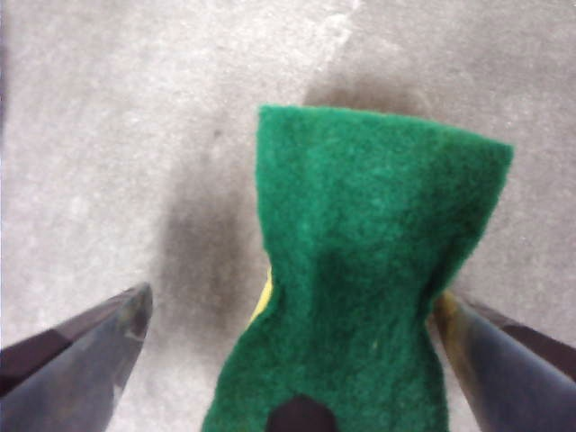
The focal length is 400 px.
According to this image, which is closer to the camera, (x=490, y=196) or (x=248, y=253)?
(x=490, y=196)

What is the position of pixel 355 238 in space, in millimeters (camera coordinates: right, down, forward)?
(15, 6, 104)

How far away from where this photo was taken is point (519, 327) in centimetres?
10.2

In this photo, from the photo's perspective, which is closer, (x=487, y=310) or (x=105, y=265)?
(x=487, y=310)

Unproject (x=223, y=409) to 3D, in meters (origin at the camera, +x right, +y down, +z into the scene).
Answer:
(-0.019, 0.053, 0.110)

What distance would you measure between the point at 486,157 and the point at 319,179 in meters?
0.043

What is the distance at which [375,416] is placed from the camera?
10.6 centimetres

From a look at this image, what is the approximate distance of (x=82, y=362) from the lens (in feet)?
0.305

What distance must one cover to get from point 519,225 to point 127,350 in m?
0.129

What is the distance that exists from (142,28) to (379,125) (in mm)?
98

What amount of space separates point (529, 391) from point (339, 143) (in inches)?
2.84

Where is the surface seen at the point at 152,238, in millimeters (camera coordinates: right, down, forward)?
(-51, 8, 145)

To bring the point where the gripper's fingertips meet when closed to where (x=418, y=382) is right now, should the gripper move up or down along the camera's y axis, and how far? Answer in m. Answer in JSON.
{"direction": "down", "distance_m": 0.019}

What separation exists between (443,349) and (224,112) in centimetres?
11.1

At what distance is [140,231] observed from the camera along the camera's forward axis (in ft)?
0.477

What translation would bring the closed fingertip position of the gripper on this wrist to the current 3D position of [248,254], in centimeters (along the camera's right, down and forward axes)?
(-1.6, -1.2, 0.9)

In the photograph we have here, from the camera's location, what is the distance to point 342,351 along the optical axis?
106 mm

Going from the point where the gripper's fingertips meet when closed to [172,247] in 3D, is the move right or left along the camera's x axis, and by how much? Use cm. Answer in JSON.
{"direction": "left", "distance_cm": 4.4}

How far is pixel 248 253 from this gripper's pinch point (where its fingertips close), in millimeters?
22

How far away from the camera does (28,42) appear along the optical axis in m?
0.150

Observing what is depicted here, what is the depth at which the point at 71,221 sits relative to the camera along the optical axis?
147 mm

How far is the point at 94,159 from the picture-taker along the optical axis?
147 millimetres

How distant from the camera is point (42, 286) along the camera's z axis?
0.147 metres

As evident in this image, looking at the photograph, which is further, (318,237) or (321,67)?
(321,67)

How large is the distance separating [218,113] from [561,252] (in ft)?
0.415
